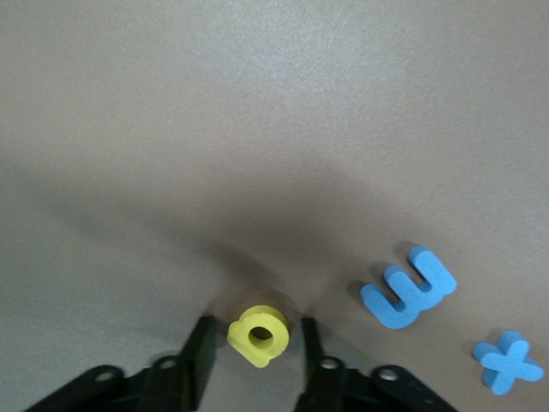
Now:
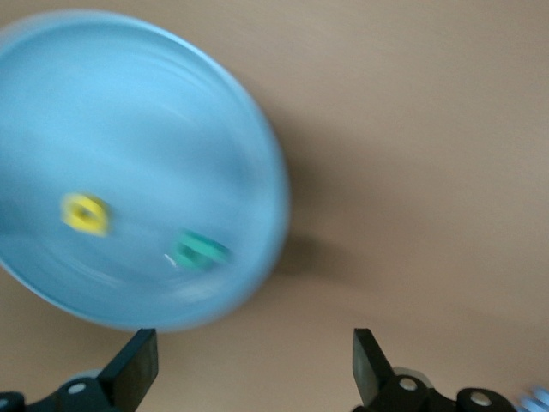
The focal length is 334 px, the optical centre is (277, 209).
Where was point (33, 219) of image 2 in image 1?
out of view
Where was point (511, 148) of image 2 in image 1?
out of view
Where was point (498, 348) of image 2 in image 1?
[344, 142]
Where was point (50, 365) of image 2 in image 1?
out of view
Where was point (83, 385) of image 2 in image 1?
on the gripper
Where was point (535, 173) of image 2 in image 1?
out of view
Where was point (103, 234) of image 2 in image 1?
out of view
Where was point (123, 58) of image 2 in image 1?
out of view
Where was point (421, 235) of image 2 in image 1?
out of view
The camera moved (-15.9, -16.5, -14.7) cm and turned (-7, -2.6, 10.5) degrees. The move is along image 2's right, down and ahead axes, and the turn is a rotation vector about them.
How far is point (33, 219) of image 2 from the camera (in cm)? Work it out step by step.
Match in image 1: out of view, so can't triangulate
Depth by eye ≈ 22.6 cm
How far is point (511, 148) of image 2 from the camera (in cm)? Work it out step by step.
Match in image 1: out of view, so can't triangulate
Depth by eye ≈ 21.5 cm
